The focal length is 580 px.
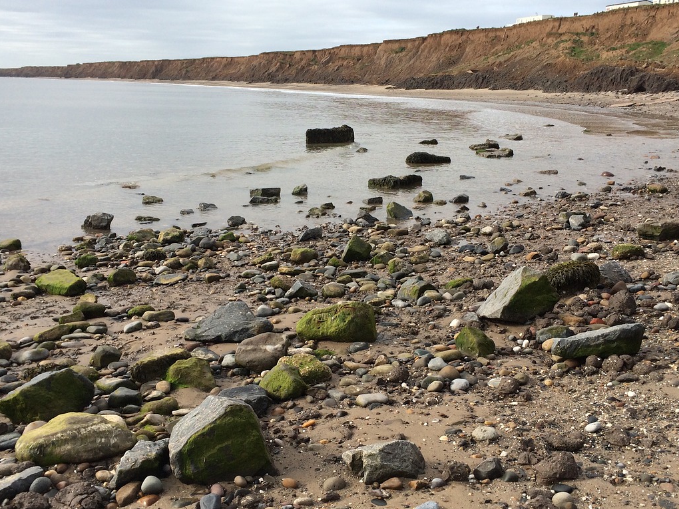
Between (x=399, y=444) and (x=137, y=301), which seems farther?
(x=137, y=301)

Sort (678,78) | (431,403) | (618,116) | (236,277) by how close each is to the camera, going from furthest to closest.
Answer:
(678,78) > (618,116) > (236,277) > (431,403)

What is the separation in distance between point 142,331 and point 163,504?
3124 mm

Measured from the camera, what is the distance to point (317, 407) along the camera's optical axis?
4232mm

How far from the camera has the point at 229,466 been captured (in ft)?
11.0

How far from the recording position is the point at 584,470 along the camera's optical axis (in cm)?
323

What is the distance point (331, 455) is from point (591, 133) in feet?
80.3

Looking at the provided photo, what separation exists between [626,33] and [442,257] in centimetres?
5657

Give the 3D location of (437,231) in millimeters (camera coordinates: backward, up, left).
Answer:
(-9167, 368, -1566)

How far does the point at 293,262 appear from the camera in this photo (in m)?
8.23

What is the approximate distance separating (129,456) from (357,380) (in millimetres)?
1845

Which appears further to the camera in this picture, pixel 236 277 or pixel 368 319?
pixel 236 277

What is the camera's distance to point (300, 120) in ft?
120

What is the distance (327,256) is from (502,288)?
3409 millimetres

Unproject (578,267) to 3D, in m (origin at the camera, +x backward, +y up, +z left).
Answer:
(-5.98, -0.13, -2.51)

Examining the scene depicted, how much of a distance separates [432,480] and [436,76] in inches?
2803

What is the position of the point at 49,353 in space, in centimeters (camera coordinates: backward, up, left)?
(-552, -95, 277)

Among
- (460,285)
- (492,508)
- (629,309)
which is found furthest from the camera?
(460,285)

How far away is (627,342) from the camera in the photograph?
4.44m

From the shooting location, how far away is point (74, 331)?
602cm

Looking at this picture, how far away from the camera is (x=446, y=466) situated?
3.34m

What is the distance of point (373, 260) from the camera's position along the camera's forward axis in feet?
26.4

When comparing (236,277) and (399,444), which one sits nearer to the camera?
(399,444)
